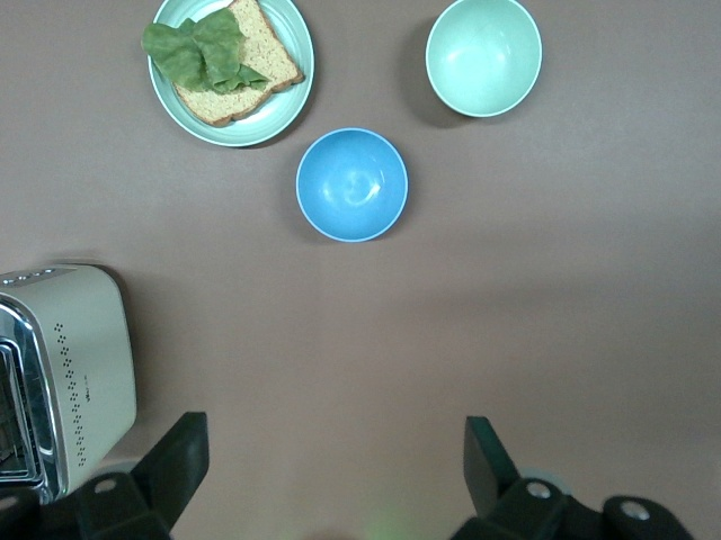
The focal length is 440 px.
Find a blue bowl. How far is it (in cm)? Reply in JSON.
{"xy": [352, 180], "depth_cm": 57.2}
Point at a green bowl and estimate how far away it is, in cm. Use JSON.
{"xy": [484, 53], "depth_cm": 54.3}
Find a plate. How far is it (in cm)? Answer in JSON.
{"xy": [278, 111], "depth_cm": 55.3}
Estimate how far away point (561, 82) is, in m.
0.561
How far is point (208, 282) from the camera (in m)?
0.598
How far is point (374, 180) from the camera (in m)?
0.566
